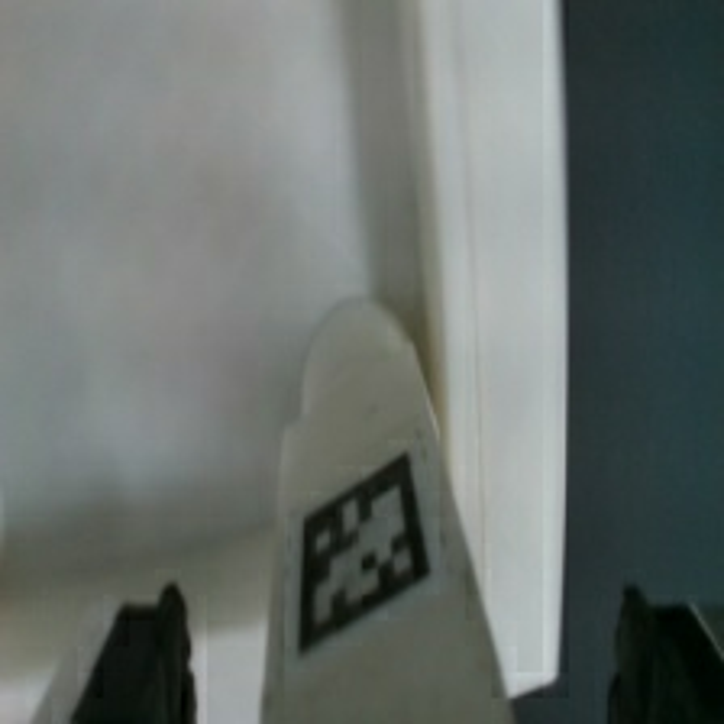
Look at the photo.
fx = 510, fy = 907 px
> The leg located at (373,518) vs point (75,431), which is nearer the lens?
leg located at (373,518)
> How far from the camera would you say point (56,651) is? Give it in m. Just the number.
0.129
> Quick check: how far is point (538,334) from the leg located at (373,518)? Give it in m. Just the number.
0.053
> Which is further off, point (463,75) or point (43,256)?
point (43,256)
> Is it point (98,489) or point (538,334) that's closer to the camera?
point (538,334)
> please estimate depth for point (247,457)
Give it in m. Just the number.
0.143
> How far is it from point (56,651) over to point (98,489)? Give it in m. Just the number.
0.025
